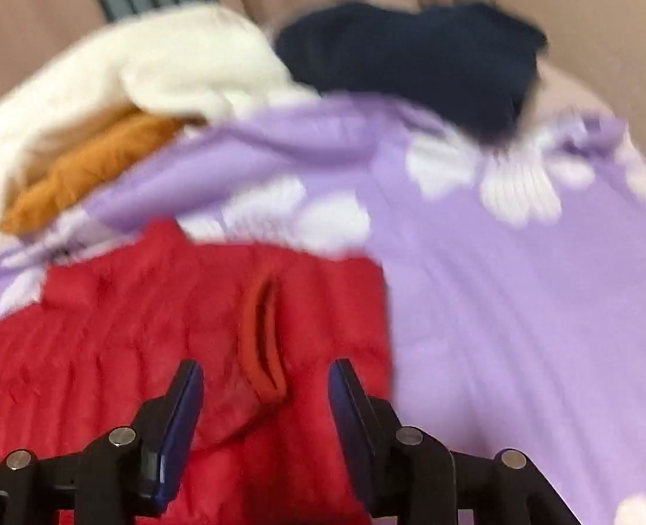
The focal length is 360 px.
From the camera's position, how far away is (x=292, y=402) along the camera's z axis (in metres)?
0.180

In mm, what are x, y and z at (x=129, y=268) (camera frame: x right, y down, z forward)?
(-177, 5, 302)

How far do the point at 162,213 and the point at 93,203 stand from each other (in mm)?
96

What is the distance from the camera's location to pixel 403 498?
0.215 ft

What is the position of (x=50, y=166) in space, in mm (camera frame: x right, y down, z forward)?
(-352, -133, 368)

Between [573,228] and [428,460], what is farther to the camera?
[573,228]

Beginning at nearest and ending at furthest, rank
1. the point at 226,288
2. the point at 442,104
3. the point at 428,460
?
the point at 428,460
the point at 226,288
the point at 442,104

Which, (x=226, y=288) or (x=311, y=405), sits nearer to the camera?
(x=311, y=405)

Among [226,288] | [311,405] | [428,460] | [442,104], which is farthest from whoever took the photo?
[442,104]

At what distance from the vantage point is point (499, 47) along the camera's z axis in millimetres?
300

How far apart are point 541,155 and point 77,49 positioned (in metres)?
0.583

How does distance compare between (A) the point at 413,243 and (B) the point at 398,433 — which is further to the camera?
(A) the point at 413,243

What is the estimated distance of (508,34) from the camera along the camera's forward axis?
0.303m

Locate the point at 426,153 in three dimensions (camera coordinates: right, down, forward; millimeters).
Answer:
(111, -113, 359)

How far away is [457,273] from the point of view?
258 millimetres

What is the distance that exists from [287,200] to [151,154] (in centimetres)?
17.4

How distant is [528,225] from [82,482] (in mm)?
324

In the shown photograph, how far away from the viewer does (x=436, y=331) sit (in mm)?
231

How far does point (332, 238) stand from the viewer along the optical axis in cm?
31.3

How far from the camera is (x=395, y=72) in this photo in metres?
0.349

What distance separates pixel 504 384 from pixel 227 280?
20.0cm

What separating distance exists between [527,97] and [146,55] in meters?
0.442

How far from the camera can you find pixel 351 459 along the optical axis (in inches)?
3.32
